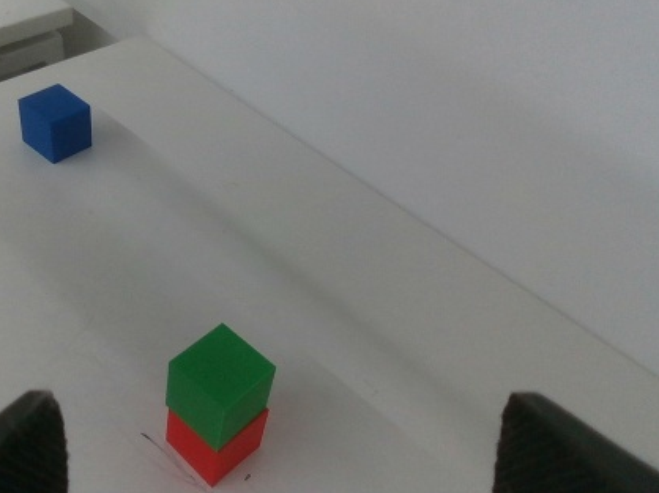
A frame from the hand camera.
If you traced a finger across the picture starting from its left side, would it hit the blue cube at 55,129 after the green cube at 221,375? no
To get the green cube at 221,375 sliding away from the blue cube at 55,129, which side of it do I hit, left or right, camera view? left
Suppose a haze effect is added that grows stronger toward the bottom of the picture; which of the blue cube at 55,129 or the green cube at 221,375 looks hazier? the green cube
